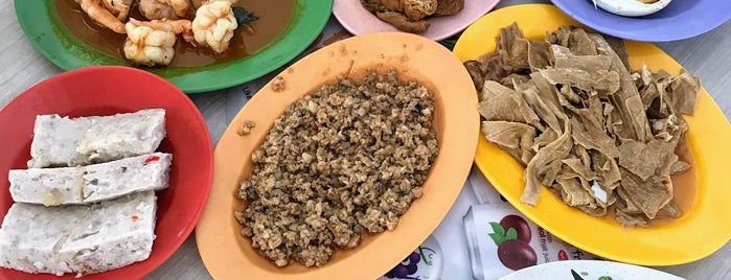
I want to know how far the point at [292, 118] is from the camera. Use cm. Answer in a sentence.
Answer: The point at [292, 118] is at a depth of 68.8 centimeters.
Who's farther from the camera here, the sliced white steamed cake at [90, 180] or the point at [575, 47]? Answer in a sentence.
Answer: Between the sliced white steamed cake at [90, 180] and the point at [575, 47], the more distant from the lens is the point at [575, 47].
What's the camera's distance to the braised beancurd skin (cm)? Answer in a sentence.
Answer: From where the picture was taken, the braised beancurd skin is about 68.1 centimeters away.
